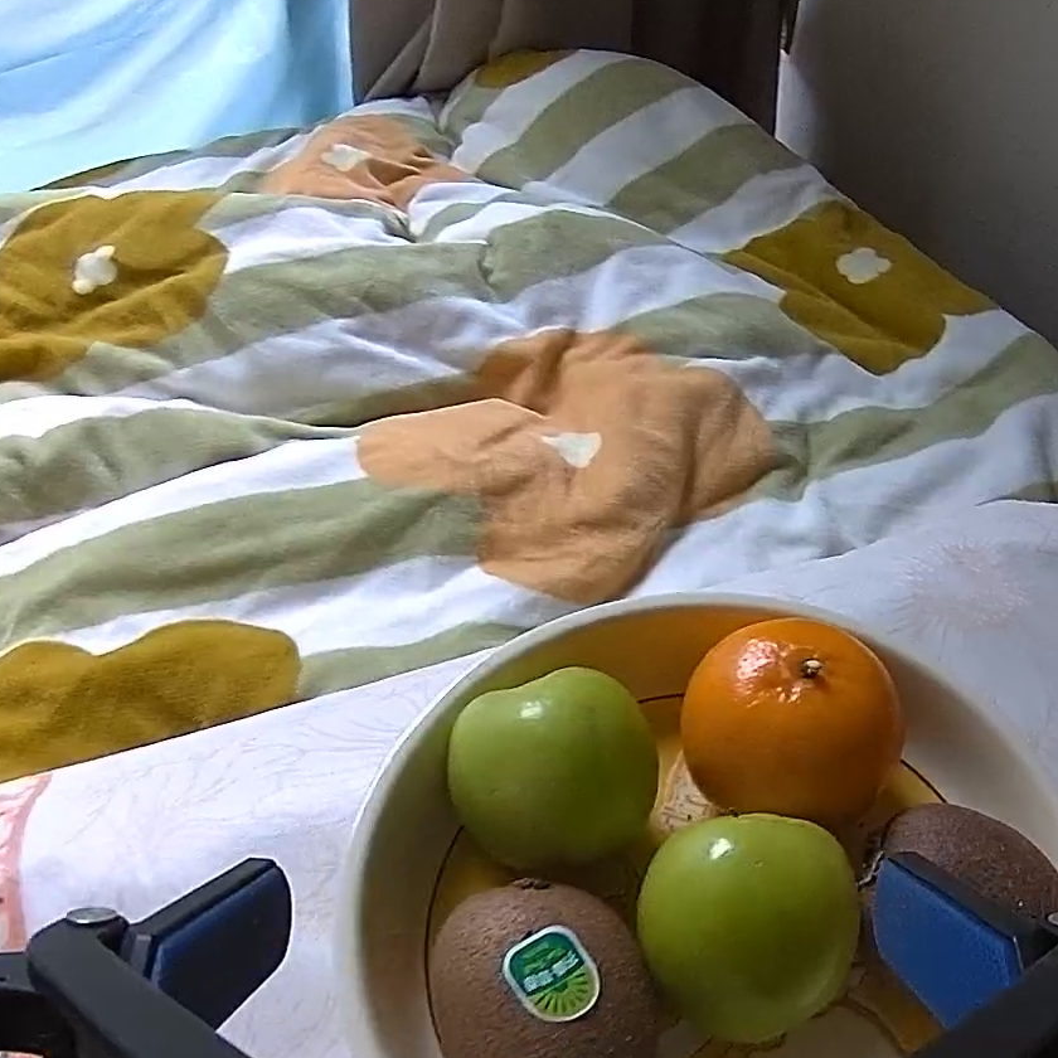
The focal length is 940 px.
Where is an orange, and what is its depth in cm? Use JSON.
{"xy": [787, 714], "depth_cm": 23.5}
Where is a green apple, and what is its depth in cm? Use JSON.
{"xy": [746, 902], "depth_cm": 20.0}
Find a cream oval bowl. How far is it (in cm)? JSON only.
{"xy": [648, 646], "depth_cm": 27.7}
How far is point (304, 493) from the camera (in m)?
0.581
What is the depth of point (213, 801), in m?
0.272
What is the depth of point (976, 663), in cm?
31.7
